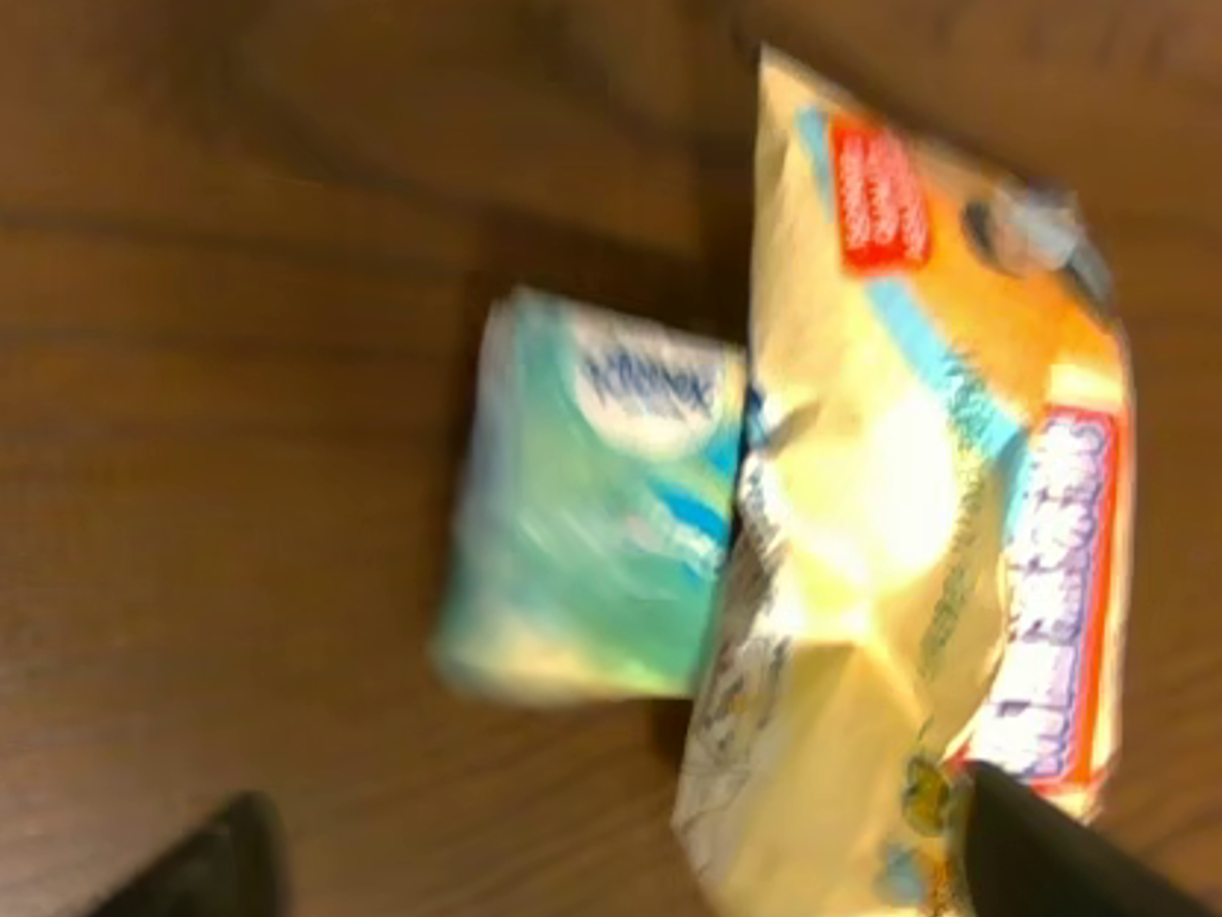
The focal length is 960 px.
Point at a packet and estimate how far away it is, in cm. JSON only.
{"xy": [935, 489], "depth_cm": 18.8}
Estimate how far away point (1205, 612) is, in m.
0.312
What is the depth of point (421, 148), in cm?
20.2
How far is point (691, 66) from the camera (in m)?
0.227
